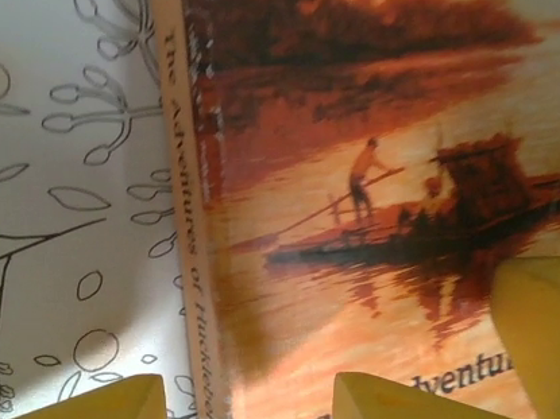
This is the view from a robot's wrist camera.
[request] gripper axis vs the book at pixel (412,150): inside 3.3cm? (Y/N)
[reply] N.
[request] Is the gripper going to be short of the book at pixel (412,150) even after moving 2cm in the direction it points? (Y/N)
[reply] Y.
